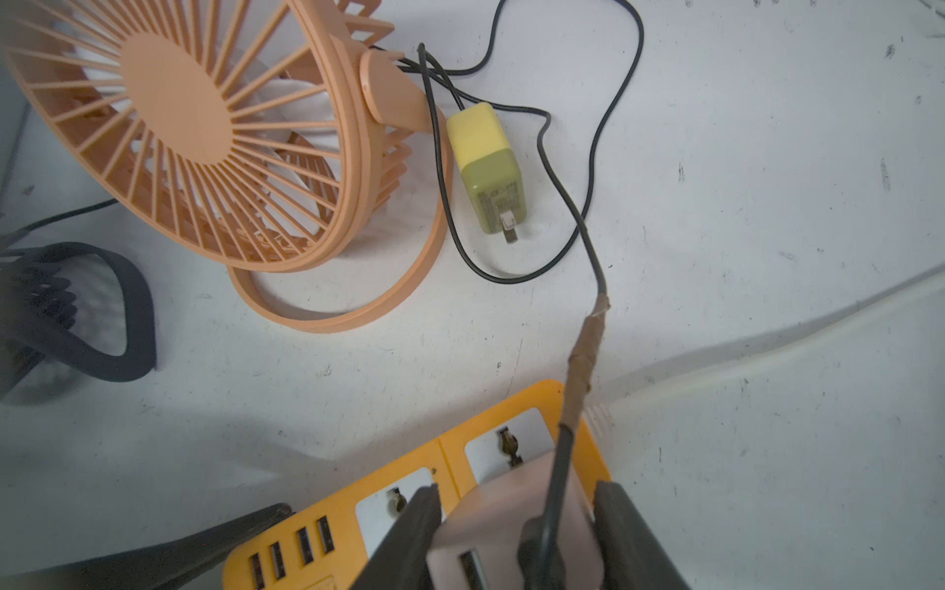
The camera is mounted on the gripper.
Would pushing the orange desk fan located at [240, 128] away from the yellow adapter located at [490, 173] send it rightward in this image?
No.
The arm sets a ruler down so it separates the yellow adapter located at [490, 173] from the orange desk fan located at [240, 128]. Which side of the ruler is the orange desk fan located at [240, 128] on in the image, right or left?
Left.
